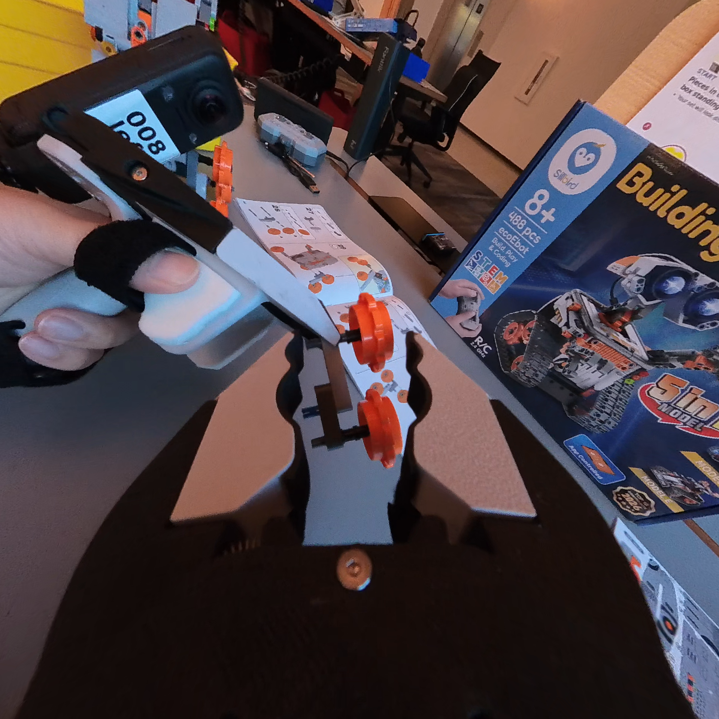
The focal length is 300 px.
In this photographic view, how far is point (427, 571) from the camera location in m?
0.050

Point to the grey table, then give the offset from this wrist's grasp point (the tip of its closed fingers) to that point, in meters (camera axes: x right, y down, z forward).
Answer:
(97, 447), offset (-0.144, 0.062, 0.014)

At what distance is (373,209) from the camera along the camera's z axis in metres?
0.506

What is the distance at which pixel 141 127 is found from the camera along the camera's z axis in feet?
0.528

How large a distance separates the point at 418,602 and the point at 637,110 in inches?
18.58

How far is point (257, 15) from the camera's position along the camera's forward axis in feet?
7.988

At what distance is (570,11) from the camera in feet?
15.943

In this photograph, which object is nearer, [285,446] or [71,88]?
[285,446]

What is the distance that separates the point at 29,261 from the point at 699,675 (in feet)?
1.606

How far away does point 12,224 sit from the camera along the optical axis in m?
0.110

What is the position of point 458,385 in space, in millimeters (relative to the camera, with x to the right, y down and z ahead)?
(32, 8, 99)

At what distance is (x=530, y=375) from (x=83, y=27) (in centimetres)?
52.7

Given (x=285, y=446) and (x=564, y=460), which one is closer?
(x=285, y=446)

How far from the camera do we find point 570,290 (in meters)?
0.279

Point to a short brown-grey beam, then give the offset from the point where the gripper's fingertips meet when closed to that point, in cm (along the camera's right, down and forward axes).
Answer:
[330,397], offset (-1.2, 3.1, -1.1)

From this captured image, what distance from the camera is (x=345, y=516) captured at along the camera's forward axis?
199 mm

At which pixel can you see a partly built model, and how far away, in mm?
(218,175), 278 mm

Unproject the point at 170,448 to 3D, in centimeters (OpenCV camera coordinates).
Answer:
(-4.8, 2.3, 7.7)

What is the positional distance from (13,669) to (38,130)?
224 millimetres

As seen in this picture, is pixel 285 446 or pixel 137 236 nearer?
pixel 285 446

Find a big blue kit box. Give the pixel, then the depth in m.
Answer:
(583,311), 0.276 m
